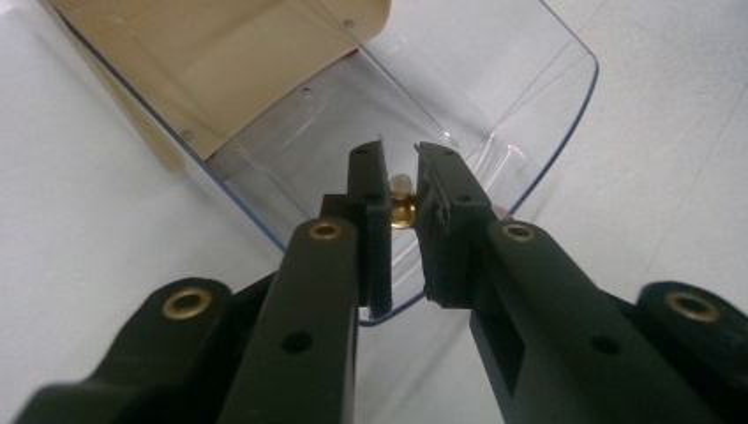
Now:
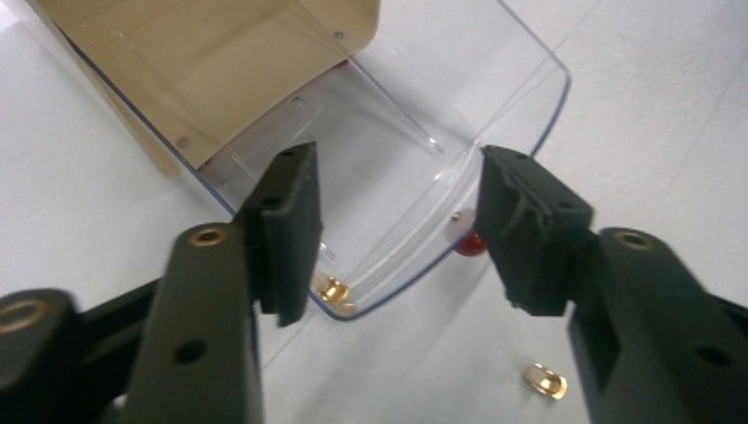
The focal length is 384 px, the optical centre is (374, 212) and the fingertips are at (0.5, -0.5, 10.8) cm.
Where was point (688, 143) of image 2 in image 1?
[711, 137]
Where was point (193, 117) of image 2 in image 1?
[196, 108]
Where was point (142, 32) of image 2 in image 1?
[142, 19]
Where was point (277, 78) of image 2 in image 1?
[285, 68]
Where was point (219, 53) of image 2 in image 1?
[223, 42]
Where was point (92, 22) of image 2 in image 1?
[90, 6]
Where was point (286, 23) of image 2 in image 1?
[293, 11]
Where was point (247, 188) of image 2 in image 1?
[253, 183]
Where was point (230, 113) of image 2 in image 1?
[236, 104]
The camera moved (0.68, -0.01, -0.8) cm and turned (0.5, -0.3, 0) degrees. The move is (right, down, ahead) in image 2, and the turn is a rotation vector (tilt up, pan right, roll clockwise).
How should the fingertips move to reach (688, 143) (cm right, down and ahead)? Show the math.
Match in image 1: (711, 137)
Lens distortion: small
Without the rotation = (711, 137) rotated by (-0.5, 0.3, 0) degrees = (714, 140)
Parallax in x = 714 - 688 = 26 px
Pixels from centre = 714 - 374 = 340 px
Depth = (focal length * move right - pixels from centre * move ahead) / parallax = (384 * 0.68 - 340 * (-0.8)) / 26 = (261.12 - (-272)) / 26 = 533.12 / 26 = 20.5 cm
Right of the camera ~ 17.0 cm
Down from the camera ~ -3.7 cm
Offset = (right, down, depth) - fingertips = (17.0, -3.7, 20.5) - (0.5, -0.5, 10.8) = (16.5, -3.2, 9.7) cm
Between the fingers? no
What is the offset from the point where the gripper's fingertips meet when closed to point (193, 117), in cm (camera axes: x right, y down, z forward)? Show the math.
Match in image 1: (196, 108)
Lens distortion: small
Without the rotation = (196, 108) rotated by (-0.5, 0.3, 0) degrees = (199, 112)
Parallax in x = 199 - 193 = 6 px, too small to triangulate
Depth ~ 16.7 cm
Right of the camera = (x - centre x) * depth / focal length = (193 - 374) * 16.7 / 384 = -7.9 cm
Down from the camera = (y - centre y) * depth / focal length = (117 - 212) * 16.7 / 384 = -4.1 cm
Offset = (right, down, depth) - fingertips = (-7.9, -4.1, 16.7) - (0.5, -0.5, 10.8) = (-8.4, -3.6, 5.9) cm
Between the fingers? no
